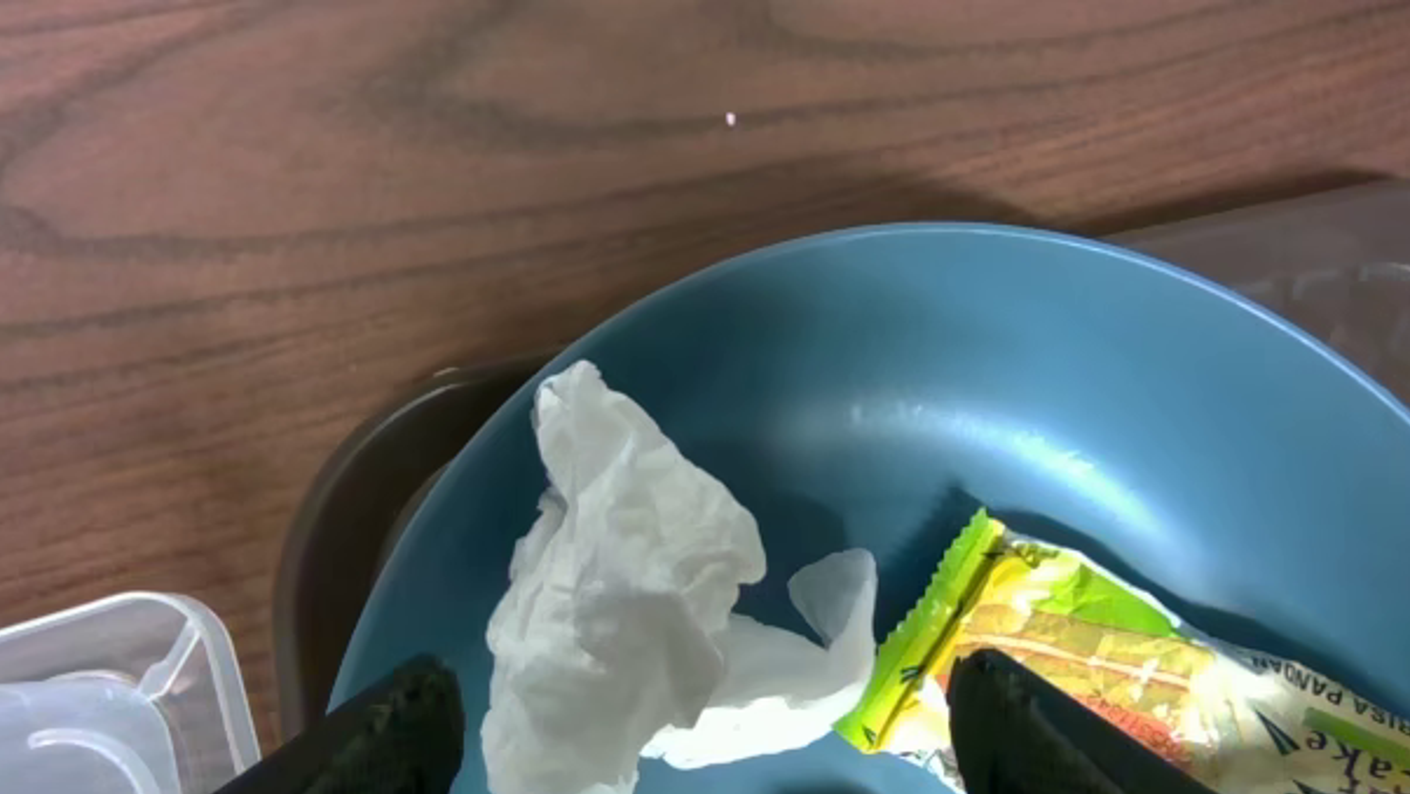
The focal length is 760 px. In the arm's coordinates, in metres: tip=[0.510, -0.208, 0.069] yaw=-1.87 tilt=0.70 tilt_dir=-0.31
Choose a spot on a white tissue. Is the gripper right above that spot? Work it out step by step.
White tissue: at (638, 675)
Spot straight below the gripper: (690, 685)
Error right in the picture ≈ -0.008 m
Error up in the picture ≈ 0.001 m
Picture right, in the arm's axes = (cos(yaw), sin(yaw)) = (cos(-1.87), sin(-1.87)) = (-0.295, -0.956)
Picture up, in the arm's axes = (-sin(yaw), cos(yaw)) = (0.956, -0.295)
Move = error right × picture right + error up × picture up = -0.008 × (-0.295, -0.956) + 0.001 × (0.956, -0.295) = (0.003, 0.007) m
Target = tip + move = (0.510, -0.208) + (0.003, 0.007) = (0.513, -0.201) m
Length of the move = √(0.003² + 0.007²) = 0.008 m
Lined up (within 0.02 m)? 0.008 < 0.02, so yes
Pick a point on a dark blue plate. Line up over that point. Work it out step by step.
Dark blue plate: at (898, 373)
Spot straight below the gripper: (690, 685)
Error right in the picture ≈ 0.043 m
Error up in the picture ≈ 0.059 m
Picture right, in the arm's axes = (cos(yaw), sin(yaw)) = (cos(-1.87), sin(-1.87)) = (-0.295, -0.956)
Picture up, in the arm's axes = (-sin(yaw), cos(yaw)) = (0.956, -0.295)
Move = error right × picture right + error up × picture up = 0.043 × (-0.295, -0.956) + 0.059 × (0.956, -0.295) = (0.044, -0.059) m
Target = tip + move = (0.510, -0.208) + (0.044, -0.059) = (0.554, -0.267) m
Length of the move = √(0.044² + (-0.059)²) = 0.074 m
Lined up before the move (within 0.02 m)? 0.074 ≥ 0.02, so no
